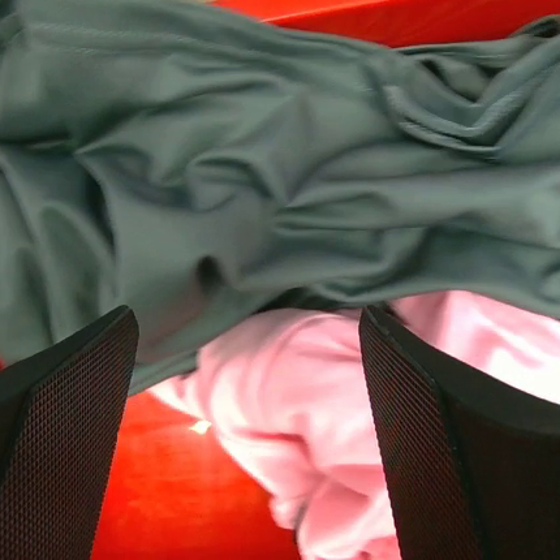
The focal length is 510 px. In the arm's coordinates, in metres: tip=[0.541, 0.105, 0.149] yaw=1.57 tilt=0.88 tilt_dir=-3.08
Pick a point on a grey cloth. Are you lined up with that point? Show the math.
Grey cloth: pixel (198, 166)
Spot straight below the gripper: (263, 298)
Offset right in the picture ≈ -0.025 m
Offset up in the picture ≈ 0.055 m
Picture right, in the arm's axes = (cos(yaw), sin(yaw)) = (cos(1.57), sin(1.57)) = (0.001, 1.000)
Picture up, in the arm's axes = (-sin(yaw), cos(yaw)) = (-1.000, 0.001)
Move = offset right × picture right + offset up × picture up = -0.025 × (0.001, 1.000) + 0.055 × (-1.000, 0.001) = (-0.055, -0.025) m
Target = tip + move = (0.541, 0.105) + (-0.055, -0.025) = (0.486, 0.080) m
Length of the move = √((-0.055)² + (-0.025)²) = 0.060 m
Lined up (within 0.02 m)? 0.060 ≥ 0.02, so no
